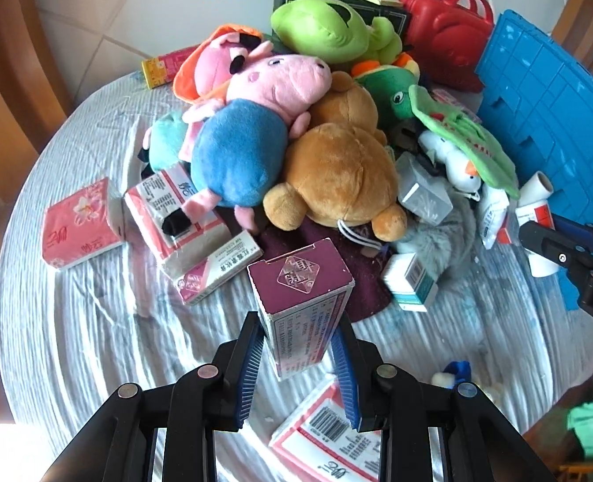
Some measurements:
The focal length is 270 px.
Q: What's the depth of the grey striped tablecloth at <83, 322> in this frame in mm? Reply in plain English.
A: The depth is 253 millimeters.
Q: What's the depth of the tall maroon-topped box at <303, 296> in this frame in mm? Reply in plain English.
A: The depth is 75 millimeters.
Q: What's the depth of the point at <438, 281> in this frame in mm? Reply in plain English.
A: The depth is 320 millimeters.
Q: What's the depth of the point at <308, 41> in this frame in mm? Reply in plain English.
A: The depth is 286 millimeters.
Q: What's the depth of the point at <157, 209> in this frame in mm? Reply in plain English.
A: The depth is 265 millimeters.
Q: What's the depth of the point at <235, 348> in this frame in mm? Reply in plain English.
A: The depth is 91 millimeters.
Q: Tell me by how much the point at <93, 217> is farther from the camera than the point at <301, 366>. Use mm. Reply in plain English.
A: 137 millimeters.
